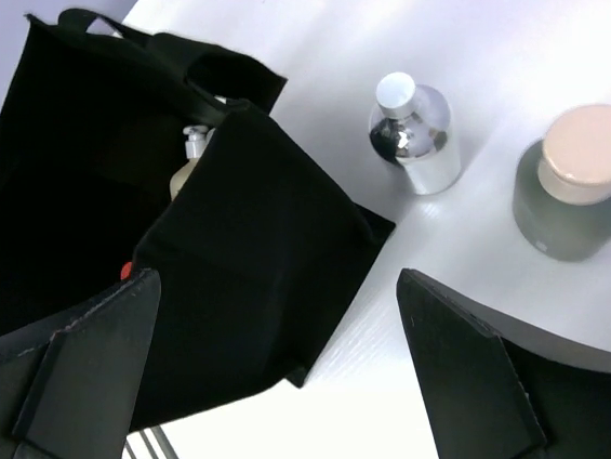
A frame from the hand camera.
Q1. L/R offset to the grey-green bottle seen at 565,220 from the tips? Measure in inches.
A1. Right: 7.8 inches

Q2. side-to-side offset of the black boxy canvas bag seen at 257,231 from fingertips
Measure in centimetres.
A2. Left: 1.3 centimetres

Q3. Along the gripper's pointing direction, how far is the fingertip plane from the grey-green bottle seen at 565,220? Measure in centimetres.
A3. Approximately 10.7 centimetres

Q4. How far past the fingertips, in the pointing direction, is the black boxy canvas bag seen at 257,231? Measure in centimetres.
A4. Approximately 8.9 centimetres

